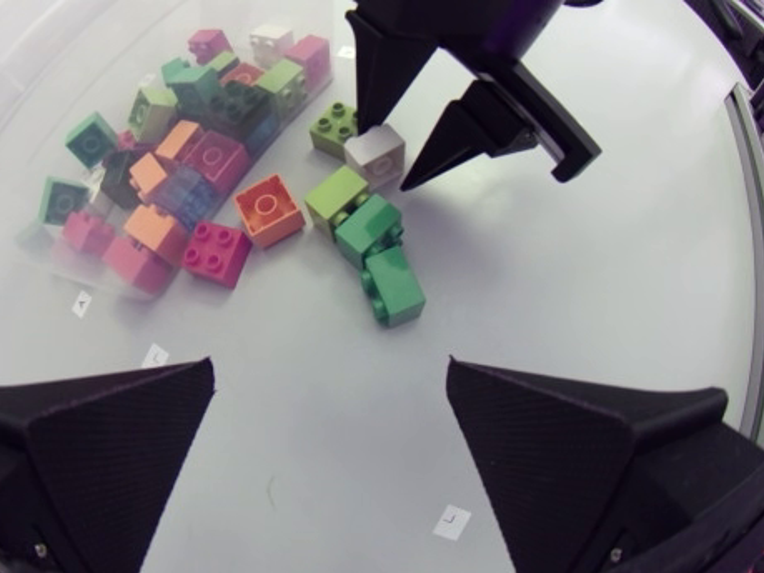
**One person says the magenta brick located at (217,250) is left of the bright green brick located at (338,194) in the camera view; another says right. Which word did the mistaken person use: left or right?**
Right.

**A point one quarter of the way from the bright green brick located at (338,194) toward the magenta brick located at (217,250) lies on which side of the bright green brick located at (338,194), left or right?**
Left.

